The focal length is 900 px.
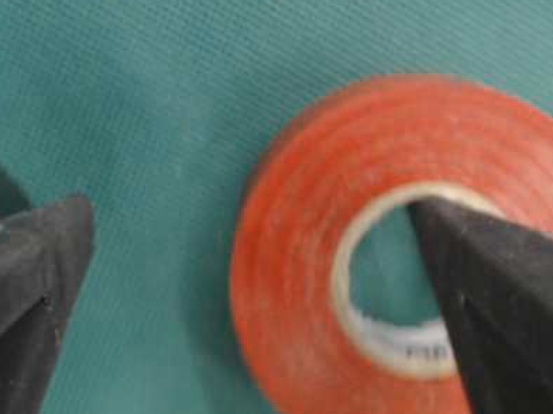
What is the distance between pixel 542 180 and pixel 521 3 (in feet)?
0.122

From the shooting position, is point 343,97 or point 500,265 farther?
point 343,97

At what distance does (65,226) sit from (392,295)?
0.074 meters

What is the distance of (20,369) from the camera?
0.135 meters

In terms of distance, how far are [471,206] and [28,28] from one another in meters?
0.093

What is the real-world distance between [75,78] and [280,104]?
0.041m

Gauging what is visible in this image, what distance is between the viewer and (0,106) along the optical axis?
0.178m

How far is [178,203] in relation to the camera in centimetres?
18.4

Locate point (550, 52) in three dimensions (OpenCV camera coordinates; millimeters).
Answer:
(55, -31, 181)

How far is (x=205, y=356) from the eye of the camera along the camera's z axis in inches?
7.53

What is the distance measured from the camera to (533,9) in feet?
0.588

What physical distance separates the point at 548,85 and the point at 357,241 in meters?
0.050

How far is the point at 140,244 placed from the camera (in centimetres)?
18.5

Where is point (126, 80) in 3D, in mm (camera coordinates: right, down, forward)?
(-30, -25, 178)

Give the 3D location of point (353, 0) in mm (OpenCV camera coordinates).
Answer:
(15, -41, 177)

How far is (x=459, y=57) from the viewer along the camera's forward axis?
18.0cm

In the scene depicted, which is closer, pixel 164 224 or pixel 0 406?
pixel 0 406

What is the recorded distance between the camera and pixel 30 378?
0.135m

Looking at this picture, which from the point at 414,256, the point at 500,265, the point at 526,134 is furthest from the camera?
the point at 414,256

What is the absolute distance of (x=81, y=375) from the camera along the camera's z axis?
0.625ft

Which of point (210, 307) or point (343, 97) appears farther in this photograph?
point (210, 307)

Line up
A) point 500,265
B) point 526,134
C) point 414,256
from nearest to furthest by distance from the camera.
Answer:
point 500,265 < point 526,134 < point 414,256

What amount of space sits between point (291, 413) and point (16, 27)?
93 millimetres
